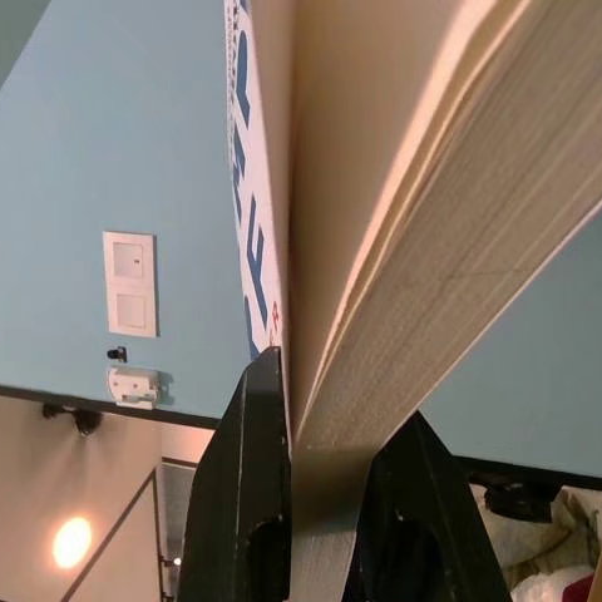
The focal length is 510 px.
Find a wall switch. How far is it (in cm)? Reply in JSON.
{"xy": [132, 284], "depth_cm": 75.6}
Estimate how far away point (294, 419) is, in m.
0.068
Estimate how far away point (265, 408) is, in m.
0.075
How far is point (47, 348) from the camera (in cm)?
81.5
